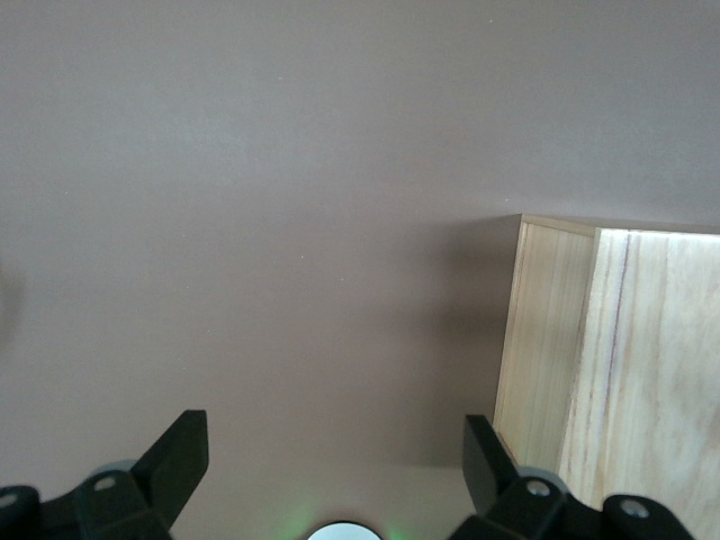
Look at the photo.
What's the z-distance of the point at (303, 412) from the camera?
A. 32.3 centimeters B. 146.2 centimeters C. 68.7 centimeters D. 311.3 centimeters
C.
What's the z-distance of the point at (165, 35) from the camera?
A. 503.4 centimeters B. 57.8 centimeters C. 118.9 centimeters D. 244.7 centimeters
B.
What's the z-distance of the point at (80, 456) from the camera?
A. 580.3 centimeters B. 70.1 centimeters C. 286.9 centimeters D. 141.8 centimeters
B.
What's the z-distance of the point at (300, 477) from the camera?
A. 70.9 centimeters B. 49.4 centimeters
A.
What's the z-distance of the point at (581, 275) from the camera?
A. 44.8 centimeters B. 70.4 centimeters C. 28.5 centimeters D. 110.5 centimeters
A.
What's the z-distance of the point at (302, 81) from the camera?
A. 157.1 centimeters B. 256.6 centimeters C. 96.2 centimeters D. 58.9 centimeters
D.
